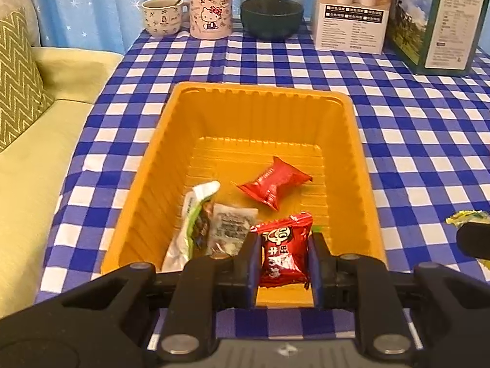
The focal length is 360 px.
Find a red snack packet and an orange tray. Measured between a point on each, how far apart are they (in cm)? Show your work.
Red snack packet: pixel (267, 188), depth ≈ 36.7 cm
Orange tray: pixel (224, 133), depth ≈ 45.3 cm
Gap in the image plane ≈ 8.4 cm
Depth gap = 45.3 − 36.7 = 8.6 cm
Distance = √(gap in the image plane² + depth gap²) = √(8.4² + 8.6²) = 12.0 cm
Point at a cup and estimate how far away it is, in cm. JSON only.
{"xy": [163, 14], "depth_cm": 65.0}
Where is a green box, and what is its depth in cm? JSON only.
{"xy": [440, 1], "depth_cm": 53.9}
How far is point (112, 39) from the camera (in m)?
1.118
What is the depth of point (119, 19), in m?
1.039
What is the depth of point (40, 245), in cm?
68.0
